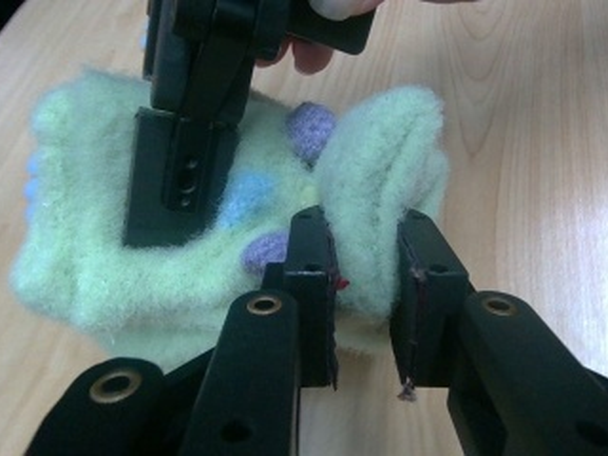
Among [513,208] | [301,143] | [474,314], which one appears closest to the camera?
[474,314]

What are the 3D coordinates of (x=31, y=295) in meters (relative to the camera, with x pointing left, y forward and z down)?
(0.073, 0.112, 0.018)

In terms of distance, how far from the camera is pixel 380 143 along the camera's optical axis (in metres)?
0.095

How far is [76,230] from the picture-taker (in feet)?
0.339

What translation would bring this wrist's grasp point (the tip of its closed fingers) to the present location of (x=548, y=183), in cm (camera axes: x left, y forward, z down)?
(-8.6, 5.2, -2.6)

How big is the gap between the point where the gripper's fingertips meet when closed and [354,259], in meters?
0.020

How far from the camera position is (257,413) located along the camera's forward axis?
0.163ft

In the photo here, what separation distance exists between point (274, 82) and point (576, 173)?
0.172m

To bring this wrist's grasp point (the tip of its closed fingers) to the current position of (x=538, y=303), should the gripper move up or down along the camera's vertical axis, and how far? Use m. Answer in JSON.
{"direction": "down", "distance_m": 0.020}

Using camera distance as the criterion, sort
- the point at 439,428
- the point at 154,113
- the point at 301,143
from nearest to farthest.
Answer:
the point at 154,113, the point at 301,143, the point at 439,428

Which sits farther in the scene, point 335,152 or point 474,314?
point 335,152

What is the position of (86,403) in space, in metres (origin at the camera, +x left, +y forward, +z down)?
(0.028, 0.054, 0.023)

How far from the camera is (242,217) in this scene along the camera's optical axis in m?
0.101

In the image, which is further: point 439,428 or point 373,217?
point 439,428

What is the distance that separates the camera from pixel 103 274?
0.339 ft

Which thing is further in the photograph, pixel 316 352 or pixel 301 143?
pixel 301 143

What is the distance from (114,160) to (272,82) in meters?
0.174

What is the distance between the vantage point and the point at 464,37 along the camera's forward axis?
8.64 inches

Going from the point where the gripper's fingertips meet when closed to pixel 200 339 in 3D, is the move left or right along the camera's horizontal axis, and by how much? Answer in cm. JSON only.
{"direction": "left", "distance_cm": 4.0}

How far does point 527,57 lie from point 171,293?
20.0 cm

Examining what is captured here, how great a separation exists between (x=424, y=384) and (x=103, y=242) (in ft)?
0.259

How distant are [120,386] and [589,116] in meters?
0.200

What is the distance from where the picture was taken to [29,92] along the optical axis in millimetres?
360

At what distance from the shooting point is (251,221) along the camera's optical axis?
101 mm

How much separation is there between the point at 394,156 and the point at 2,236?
281 millimetres

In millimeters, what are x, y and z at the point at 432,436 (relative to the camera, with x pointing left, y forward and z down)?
(-43, 137, 70)

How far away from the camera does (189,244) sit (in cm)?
10.2
